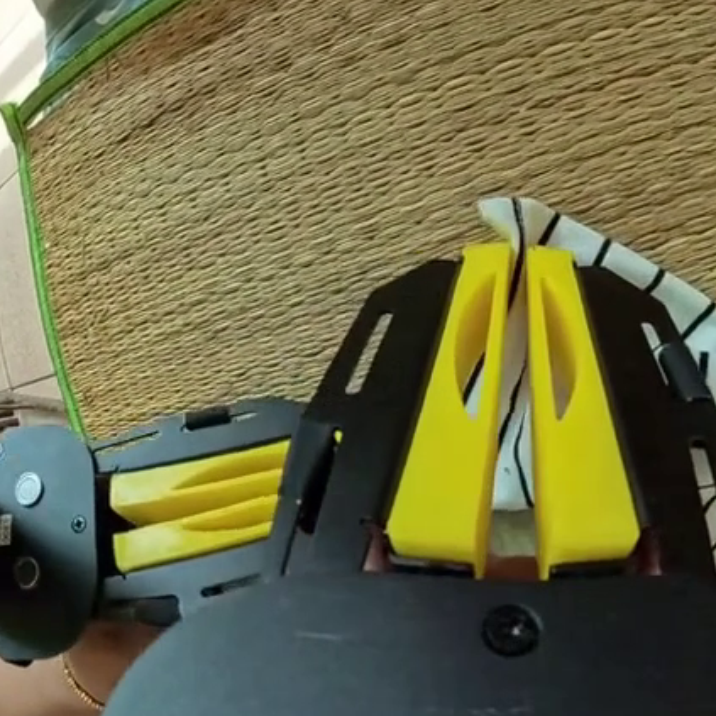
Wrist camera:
| the spot at (623, 251) distance from viewpoint | 16.2 centimeters |
| nearest pick (the spot at (136, 415), the spot at (557, 596)) | the spot at (557, 596) |
| camera depth of the spot at (361, 476) | 7.5 centimeters |
| camera-to-spot at (410, 505) distance | 7.0 centimeters |
| point-to-point distance the spot at (623, 251)–the spot at (410, 505) | 14.7 centimeters |
